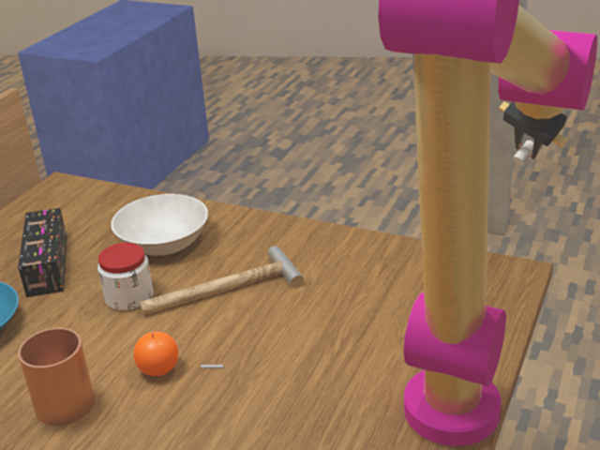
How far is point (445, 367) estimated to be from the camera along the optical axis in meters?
1.137

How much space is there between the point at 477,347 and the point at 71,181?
1.152 metres

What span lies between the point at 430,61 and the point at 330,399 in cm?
61.4

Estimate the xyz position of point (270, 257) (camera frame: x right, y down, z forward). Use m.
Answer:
(-0.056, 0.061, 1.596)

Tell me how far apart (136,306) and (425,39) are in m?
0.853

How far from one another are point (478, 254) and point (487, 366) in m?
0.176

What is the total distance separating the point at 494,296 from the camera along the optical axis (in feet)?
4.848

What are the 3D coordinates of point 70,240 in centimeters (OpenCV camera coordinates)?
(-46.6, 3.1, 171.4)

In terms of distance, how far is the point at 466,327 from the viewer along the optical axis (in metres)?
1.098

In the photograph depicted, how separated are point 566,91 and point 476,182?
28.9 cm

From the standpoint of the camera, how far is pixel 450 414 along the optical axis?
3.909 ft

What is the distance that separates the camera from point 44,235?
1.601 metres

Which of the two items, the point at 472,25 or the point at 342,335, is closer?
the point at 472,25

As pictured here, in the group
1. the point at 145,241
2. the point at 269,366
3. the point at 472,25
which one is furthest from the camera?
the point at 145,241

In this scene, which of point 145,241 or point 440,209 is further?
point 145,241

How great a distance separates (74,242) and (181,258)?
9.41 inches

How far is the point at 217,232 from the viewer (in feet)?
5.615

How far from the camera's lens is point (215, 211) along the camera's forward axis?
1783 mm

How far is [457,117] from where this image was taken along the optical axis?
2.900ft

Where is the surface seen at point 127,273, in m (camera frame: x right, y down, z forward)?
(-0.299, 0.084, 1.461)

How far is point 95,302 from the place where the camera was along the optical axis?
152.8cm

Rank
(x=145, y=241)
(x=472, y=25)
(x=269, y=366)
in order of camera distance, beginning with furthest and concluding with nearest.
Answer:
(x=145, y=241) > (x=269, y=366) > (x=472, y=25)
